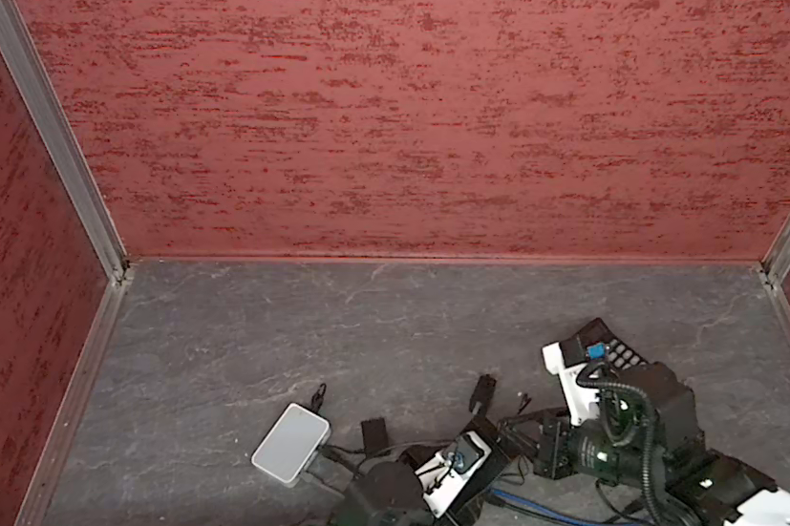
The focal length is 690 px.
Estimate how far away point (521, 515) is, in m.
0.937
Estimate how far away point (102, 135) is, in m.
1.075
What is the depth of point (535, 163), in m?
1.102
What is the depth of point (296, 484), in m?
0.954
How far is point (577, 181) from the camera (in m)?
1.134
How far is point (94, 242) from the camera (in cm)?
120.2
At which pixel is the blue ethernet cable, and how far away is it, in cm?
(520, 501), 94.7 cm
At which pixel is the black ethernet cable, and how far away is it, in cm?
(330, 450), 98.0 cm
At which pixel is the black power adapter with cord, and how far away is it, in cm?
(373, 431), 100.7 cm
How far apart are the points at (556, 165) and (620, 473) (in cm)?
58.7
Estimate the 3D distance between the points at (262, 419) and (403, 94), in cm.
52.1
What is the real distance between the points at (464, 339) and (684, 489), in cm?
56.9
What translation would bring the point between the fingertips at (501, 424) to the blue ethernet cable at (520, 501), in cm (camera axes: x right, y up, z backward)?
4.3, -12.7, -14.9
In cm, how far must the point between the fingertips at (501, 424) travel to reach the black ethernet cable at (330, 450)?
29.2
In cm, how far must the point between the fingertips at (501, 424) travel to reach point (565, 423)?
10.7
